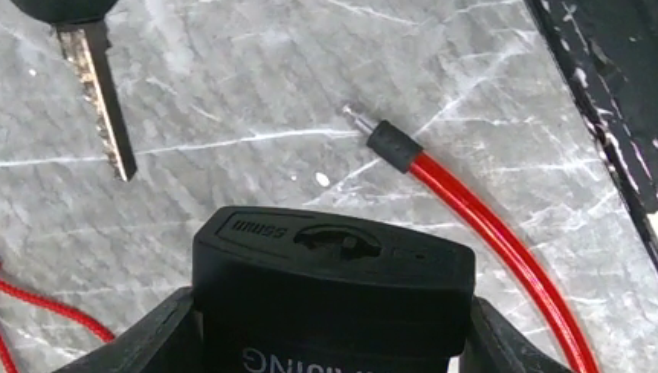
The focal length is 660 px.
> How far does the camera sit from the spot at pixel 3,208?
The range from the camera to the spot at pixel 3,208 is 15.1 inches.
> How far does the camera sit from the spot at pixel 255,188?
The range from the camera to the spot at pixel 255,188 is 14.2 inches.
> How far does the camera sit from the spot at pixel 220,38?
The range from the camera to the spot at pixel 220,38 is 14.2 inches.
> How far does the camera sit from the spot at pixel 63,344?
The range from the camera to the spot at pixel 63,344 is 15.0 inches.
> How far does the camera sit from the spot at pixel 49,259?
The range from the camera to the spot at pixel 49,259 is 15.0 inches.
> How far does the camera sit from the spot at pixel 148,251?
The range from the camera to the spot at pixel 148,251 is 14.6 inches.
